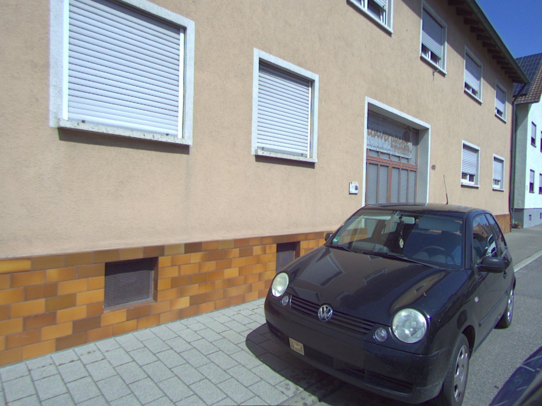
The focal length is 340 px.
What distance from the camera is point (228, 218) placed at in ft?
14.3

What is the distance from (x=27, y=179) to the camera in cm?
282

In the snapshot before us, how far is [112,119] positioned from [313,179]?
325 centimetres

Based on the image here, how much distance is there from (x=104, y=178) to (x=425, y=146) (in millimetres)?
8385

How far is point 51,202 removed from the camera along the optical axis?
116 inches

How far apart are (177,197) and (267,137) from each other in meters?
1.76

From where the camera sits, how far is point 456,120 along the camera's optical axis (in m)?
10.5

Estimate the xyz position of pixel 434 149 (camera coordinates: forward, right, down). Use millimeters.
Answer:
(9341, 4476, -1405)

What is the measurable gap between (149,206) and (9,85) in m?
1.58

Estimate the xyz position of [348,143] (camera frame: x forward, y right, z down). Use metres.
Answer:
(6.29, 1.44, -1.07)

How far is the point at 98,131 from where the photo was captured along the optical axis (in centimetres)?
318

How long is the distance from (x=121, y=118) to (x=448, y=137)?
9.46 m

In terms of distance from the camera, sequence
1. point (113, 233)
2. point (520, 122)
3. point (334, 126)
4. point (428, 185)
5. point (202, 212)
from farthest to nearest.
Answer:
1. point (520, 122)
2. point (428, 185)
3. point (334, 126)
4. point (202, 212)
5. point (113, 233)

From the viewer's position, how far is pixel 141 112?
3.58 m

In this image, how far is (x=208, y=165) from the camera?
4.13 metres

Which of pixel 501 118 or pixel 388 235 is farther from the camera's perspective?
pixel 501 118

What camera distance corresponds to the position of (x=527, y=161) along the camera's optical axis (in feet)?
63.0

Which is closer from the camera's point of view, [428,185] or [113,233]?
[113,233]

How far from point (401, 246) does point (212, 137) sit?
3.10 m

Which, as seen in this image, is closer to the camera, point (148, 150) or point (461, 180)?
point (148, 150)

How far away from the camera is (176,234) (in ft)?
12.6

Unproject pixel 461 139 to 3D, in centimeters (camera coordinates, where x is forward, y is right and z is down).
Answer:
(1088, 605, -195)

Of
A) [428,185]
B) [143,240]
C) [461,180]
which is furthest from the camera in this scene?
[461,180]
